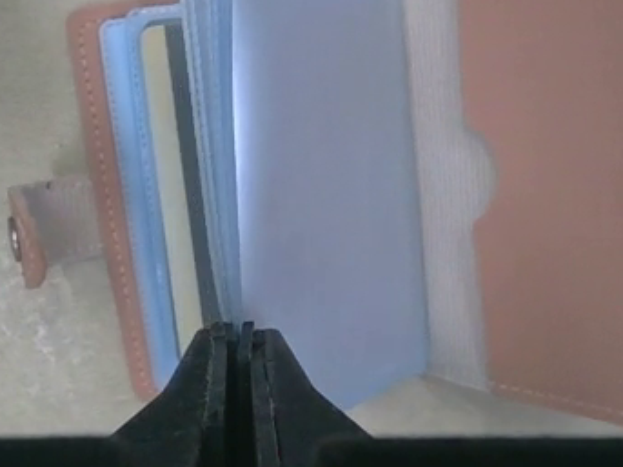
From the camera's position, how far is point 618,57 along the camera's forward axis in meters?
0.18

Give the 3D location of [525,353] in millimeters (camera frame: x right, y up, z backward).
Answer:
(52, -29, -202)

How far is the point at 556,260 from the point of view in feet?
0.63

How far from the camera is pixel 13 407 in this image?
21.4 cm

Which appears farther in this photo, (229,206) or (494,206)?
(494,206)

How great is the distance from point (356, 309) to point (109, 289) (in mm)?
68

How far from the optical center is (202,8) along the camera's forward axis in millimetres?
148

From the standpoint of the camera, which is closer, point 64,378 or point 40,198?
point 40,198

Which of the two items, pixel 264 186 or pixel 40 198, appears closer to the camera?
pixel 264 186

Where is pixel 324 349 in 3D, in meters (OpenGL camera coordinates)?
(0.002, -0.025, -0.177)

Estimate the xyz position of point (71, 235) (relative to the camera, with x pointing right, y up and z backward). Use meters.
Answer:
(-0.061, 0.000, -0.195)

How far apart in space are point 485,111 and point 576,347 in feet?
0.20

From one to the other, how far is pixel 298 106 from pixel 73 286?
0.09 metres

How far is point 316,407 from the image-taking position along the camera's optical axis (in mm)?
100

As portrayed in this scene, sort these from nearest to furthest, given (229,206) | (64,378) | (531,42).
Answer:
(229,206) → (531,42) → (64,378)

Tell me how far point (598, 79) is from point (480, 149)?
3.1cm

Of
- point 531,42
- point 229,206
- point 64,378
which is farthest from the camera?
point 64,378

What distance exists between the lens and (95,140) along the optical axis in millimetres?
196

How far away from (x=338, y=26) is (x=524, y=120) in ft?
0.17

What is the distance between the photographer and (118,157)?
191 millimetres

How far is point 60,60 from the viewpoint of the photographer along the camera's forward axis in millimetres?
195

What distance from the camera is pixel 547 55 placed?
184 mm

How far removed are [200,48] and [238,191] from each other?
2.9cm
